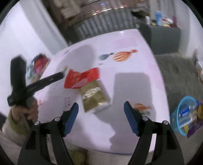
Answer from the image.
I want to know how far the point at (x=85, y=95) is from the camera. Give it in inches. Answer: Approximately 7.2 inches.
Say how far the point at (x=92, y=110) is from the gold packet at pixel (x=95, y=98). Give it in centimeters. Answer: They're about 3.0 centimeters apart.
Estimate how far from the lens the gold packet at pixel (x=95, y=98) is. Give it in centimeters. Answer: Estimated at 17.0 centimeters.
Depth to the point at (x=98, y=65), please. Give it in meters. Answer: It's roughly 0.280 meters from the lens.
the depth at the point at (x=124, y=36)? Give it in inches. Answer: Approximately 13.9 inches.
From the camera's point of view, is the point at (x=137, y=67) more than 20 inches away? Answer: No
